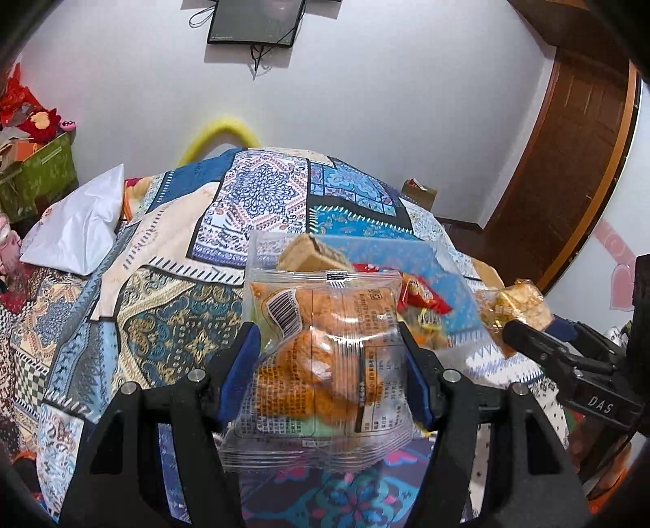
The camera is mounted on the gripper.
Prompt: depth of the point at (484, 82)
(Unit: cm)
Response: 106.9cm

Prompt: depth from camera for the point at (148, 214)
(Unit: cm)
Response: 37.6cm

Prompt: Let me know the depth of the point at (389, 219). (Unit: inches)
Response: 19.5in

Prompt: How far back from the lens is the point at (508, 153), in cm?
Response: 151.4cm

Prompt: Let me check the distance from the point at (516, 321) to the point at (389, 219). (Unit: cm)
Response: 39.0cm

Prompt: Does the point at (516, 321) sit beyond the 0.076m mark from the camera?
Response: yes

